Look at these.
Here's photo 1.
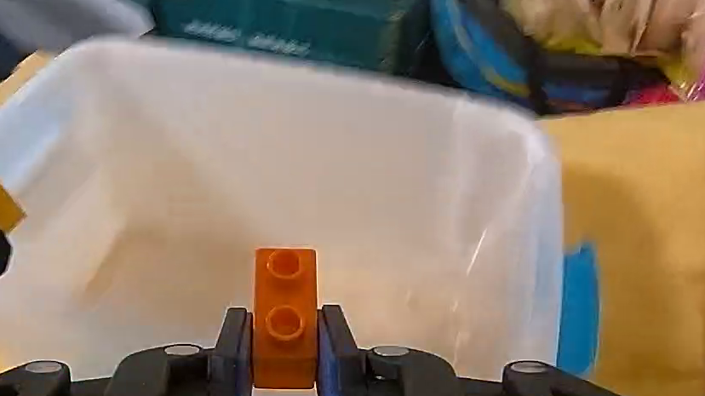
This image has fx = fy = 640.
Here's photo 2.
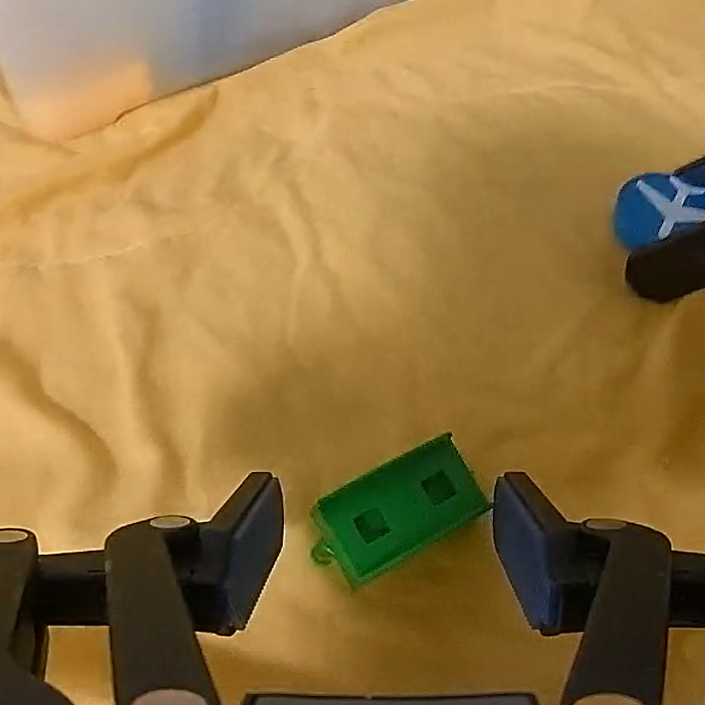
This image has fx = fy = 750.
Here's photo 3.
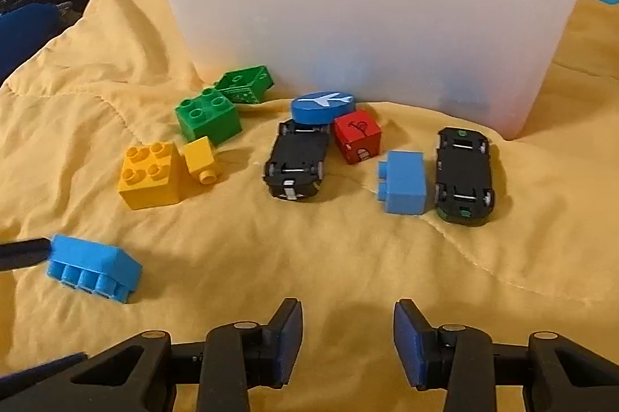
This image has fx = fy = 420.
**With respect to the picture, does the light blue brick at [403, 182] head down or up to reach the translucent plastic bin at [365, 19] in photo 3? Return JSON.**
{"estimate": "up"}

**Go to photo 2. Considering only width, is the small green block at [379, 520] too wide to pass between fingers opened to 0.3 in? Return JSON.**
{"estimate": true}

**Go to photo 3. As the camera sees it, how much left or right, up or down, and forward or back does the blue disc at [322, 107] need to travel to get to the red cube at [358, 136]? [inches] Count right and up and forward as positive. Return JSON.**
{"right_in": 0.8, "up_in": -0.7, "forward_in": -0.3}

